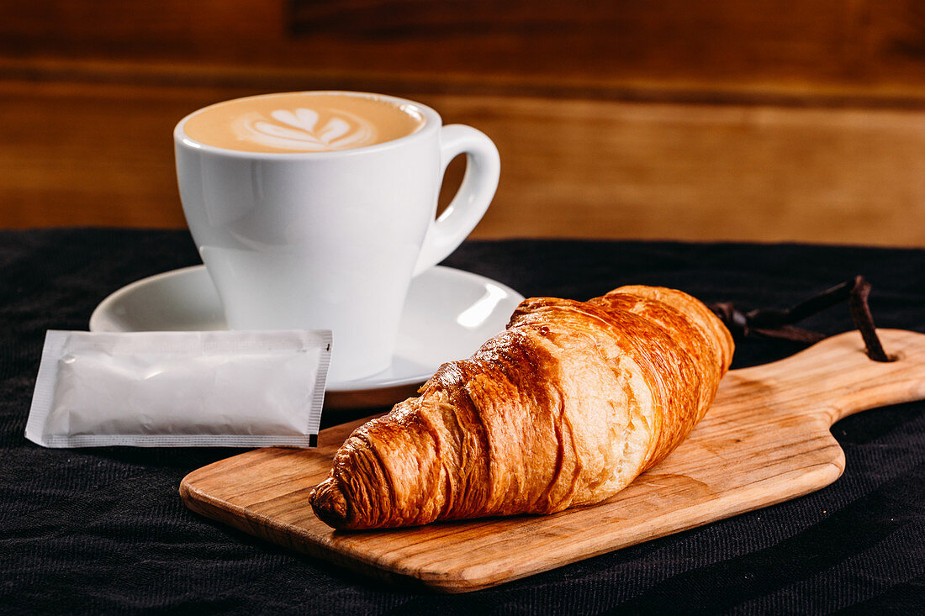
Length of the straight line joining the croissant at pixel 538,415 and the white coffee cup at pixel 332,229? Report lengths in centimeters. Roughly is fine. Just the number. 11
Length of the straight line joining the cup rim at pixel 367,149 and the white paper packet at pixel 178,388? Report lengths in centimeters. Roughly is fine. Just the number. 10
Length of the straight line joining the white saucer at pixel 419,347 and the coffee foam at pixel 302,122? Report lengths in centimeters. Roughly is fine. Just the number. 9
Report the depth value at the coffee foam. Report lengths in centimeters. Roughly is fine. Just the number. 53
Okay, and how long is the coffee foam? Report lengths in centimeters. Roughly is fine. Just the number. 9
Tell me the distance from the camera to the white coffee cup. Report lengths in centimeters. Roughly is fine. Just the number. 48
